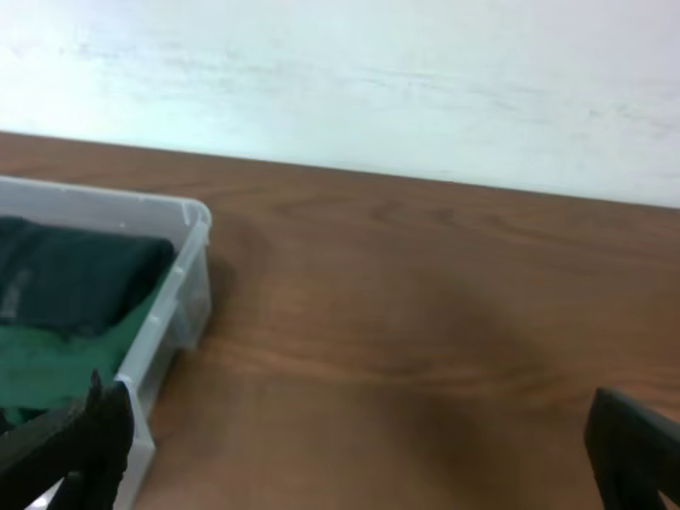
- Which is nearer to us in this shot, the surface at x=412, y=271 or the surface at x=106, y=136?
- The surface at x=412, y=271 is closest.
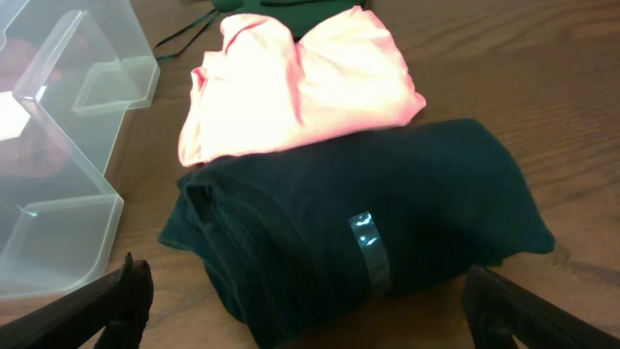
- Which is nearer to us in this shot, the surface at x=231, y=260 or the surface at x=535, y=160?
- The surface at x=231, y=260 is closest.
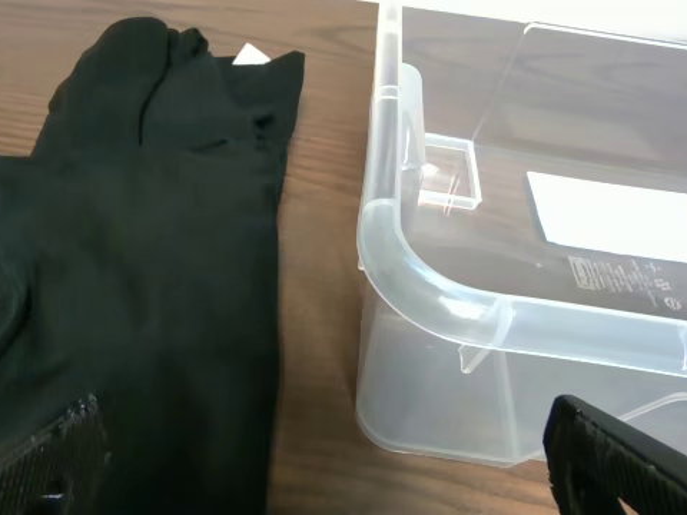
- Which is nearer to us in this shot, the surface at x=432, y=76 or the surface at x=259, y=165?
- The surface at x=259, y=165 is closest.
